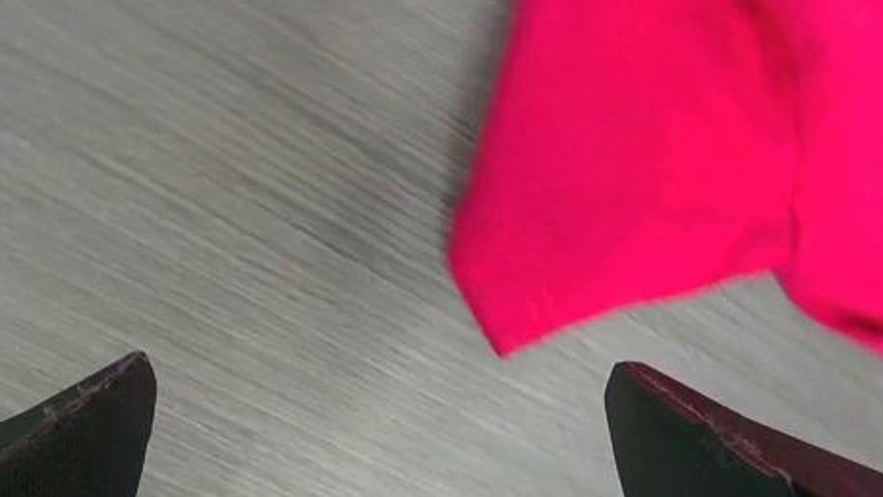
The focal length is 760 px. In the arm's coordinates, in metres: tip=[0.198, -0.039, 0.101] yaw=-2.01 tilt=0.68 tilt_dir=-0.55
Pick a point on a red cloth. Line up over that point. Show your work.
Red cloth: at (760, 74)
Spot straight below the gripper: (363, 288)
Error right in the picture ~ 0.116 m
Error up in the picture ~ 0.066 m
Picture right, in the arm's axes = (cos(yaw), sin(yaw)) = (cos(-2.01), sin(-2.01)) = (-0.425, -0.905)
Picture up, in the arm's axes = (-sin(yaw), cos(yaw)) = (0.905, -0.425)
Move = error right * picture right + error up * picture up = 0.116 * (-0.425, -0.905) + 0.066 * (0.905, -0.425) = (0.010, -0.133) m
Target = tip + move = (0.198, -0.039) + (0.010, -0.133) = (0.208, -0.172) m
Length of the move = sqrt(0.010**2 + (-0.133)**2) = 0.133 m
Lined up before the move (within 0.02 m)? 0.133 >= 0.02, so no
